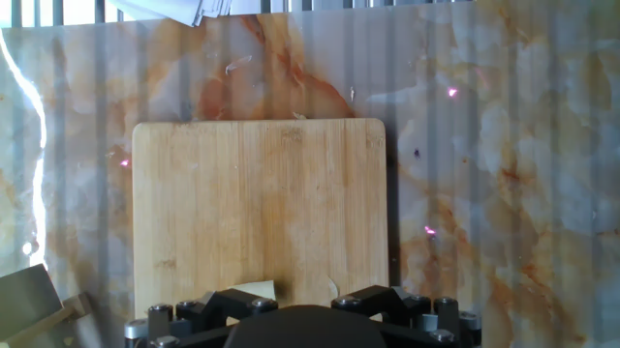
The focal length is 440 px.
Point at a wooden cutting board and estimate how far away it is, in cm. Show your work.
Position in the image: (259, 191)
Endpoints: (133, 220), (385, 214)
Size in pixels = sqrt((385 - 133)**2 + (220 - 214)**2) = 252 px
Actual size ~ 23.3 cm
Depth = focal length * actual size / size in pixels = 440 * 23.3 / 252 = 40.7 cm
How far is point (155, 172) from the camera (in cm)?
40.4
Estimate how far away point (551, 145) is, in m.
0.43
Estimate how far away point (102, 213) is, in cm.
42.2
